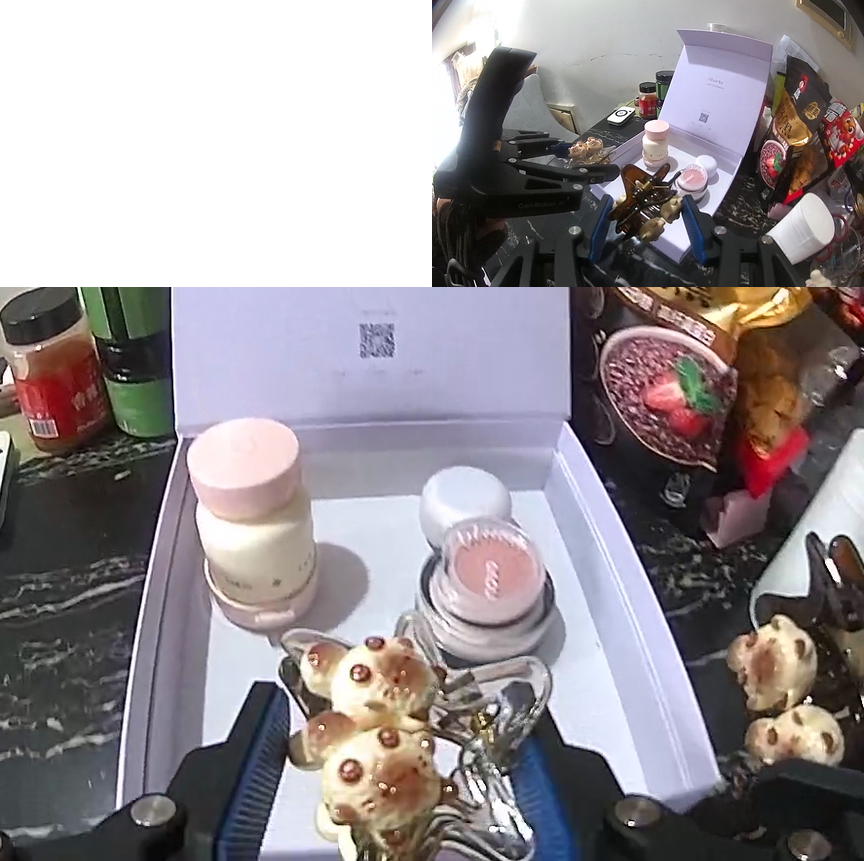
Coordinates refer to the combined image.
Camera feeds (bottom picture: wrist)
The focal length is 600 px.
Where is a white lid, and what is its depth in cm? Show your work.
Position in the image: (466, 496)
Opposite edges: (419, 515), (504, 483)
Apparent size = √((504 − 419)² + (515 − 483)²) = 91 px
Physical size ≈ 4.9 cm
Distance = focal length × physical size / apparent size = 600 × 4.9 / 91 = 32.3 cm
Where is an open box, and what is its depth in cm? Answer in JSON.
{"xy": [622, 583], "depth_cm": 27.8}
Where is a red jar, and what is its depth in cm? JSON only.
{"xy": [52, 370], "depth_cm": 34.3}
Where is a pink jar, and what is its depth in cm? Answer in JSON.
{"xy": [495, 583], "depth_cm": 27.0}
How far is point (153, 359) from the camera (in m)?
0.35
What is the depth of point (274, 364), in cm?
30.9
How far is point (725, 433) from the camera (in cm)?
33.4
